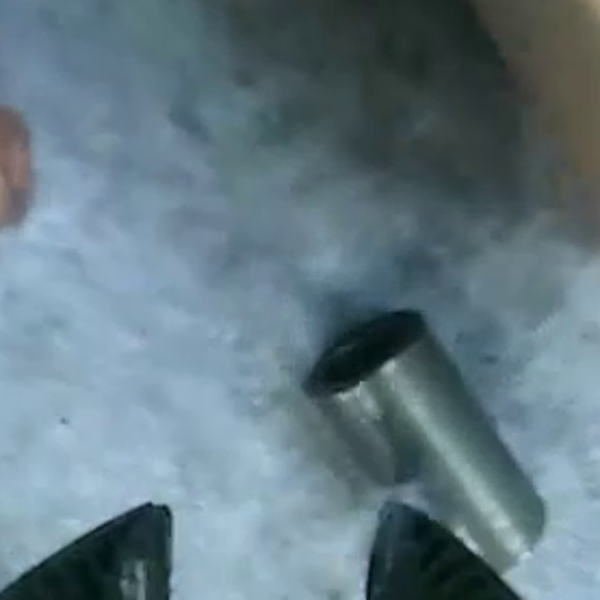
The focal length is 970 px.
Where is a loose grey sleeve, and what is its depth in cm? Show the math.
Position in the image: (427, 440)
Opposite edges: (348, 330), (506, 568)
Size in the image = √((506 - 348)² + (568 - 330)²) = 286 px
Physical size ≈ 3.8 cm
Depth = focal length × physical size / size in the image = 970 × 3.8 / 286 = 12.9 cm
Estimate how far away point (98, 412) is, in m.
0.137
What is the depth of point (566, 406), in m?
0.136
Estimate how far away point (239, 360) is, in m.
0.134
